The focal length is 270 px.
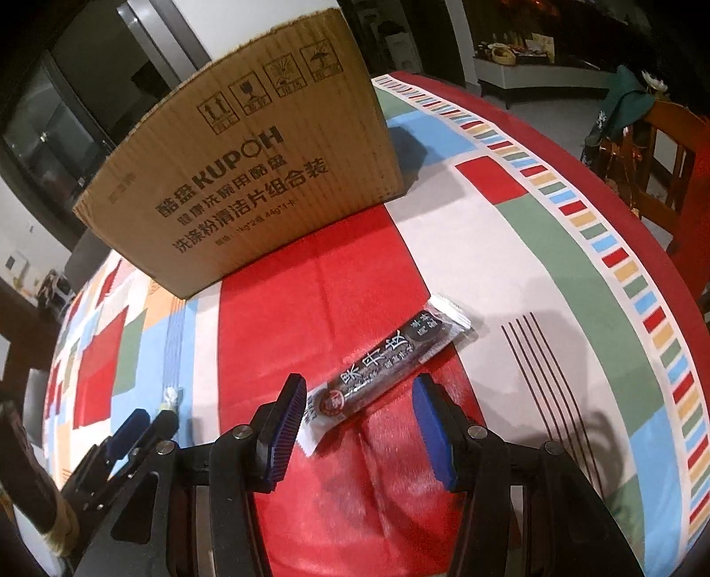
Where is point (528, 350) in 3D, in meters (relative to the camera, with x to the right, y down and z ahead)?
(0.086, 0.023, 0.119)

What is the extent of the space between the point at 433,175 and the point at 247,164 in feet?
0.474

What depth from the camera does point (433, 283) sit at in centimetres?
15.6

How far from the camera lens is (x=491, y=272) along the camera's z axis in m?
0.147

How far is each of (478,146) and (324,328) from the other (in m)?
0.212

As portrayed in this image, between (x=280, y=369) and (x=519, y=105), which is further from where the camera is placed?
(x=519, y=105)

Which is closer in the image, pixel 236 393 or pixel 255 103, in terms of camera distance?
pixel 255 103

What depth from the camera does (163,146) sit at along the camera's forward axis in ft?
0.369

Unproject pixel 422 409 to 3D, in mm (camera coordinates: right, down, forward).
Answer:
(25, 41, 101)

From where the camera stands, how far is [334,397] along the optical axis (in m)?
0.125

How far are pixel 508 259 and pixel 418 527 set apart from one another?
0.155 m

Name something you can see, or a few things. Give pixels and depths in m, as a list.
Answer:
- candy [170, 396]: 0.175 m
- dark snack bar [385, 368]: 0.125 m

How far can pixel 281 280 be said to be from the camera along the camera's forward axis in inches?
7.88

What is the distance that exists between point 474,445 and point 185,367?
8.68 inches

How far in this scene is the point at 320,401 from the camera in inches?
5.00

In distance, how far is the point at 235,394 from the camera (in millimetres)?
165

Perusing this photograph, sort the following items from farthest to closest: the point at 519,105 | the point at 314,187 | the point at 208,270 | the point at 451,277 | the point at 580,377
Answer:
the point at 519,105
the point at 208,270
the point at 314,187
the point at 451,277
the point at 580,377

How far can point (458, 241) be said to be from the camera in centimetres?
16.5
